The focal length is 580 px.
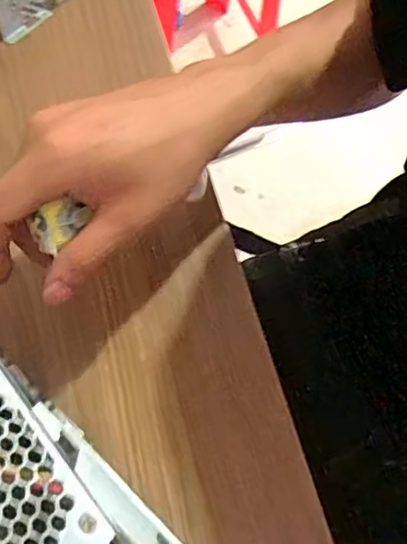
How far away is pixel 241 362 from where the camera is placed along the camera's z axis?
0.369m

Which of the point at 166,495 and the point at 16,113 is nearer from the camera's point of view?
the point at 166,495

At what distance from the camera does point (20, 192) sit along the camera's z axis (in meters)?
0.253

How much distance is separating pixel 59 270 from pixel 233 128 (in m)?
0.113

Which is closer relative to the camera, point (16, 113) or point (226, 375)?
point (226, 375)

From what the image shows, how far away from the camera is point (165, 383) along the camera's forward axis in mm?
346

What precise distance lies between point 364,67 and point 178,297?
0.187 metres

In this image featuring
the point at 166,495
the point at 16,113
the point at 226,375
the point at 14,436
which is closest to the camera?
the point at 14,436

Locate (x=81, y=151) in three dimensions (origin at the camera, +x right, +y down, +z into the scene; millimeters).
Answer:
(-55, -55, 252)

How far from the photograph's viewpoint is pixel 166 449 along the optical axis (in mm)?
328

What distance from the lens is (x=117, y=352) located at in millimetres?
343

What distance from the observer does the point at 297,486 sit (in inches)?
13.57

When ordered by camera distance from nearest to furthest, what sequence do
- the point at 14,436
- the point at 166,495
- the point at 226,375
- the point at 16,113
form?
the point at 14,436
the point at 166,495
the point at 226,375
the point at 16,113

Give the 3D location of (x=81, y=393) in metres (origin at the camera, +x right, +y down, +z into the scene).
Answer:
(-0.070, 0.067, 0.327)

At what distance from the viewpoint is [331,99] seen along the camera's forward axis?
377 millimetres

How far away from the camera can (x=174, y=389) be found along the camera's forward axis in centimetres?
34.7

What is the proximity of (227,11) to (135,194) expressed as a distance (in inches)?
49.03

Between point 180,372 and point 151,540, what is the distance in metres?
0.125

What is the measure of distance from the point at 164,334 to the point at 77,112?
150 mm

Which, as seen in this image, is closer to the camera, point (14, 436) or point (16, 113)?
point (14, 436)

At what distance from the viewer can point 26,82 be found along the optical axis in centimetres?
42.3

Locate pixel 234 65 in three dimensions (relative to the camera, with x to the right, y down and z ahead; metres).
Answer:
(0.016, -0.111, 0.303)

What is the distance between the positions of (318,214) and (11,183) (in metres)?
0.924
